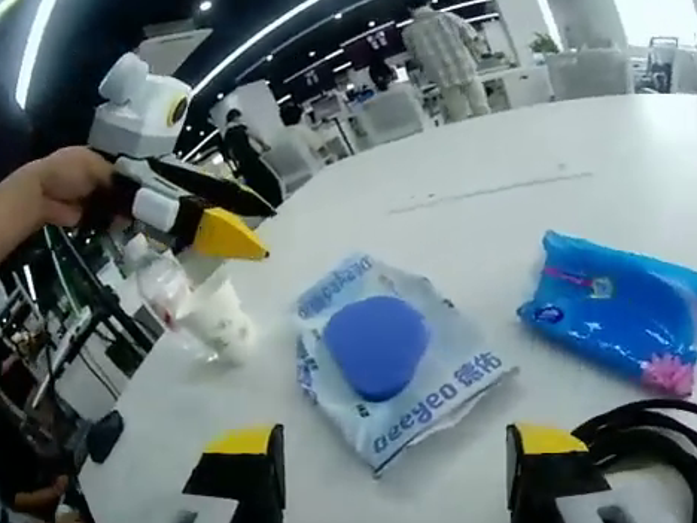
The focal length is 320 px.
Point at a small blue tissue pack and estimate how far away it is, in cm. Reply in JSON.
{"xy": [395, 365], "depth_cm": 21.2}
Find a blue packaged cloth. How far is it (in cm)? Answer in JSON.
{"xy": [630, 312], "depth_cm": 15.0}
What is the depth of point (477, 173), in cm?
45.5
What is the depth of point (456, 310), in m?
0.223
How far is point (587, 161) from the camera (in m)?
0.358
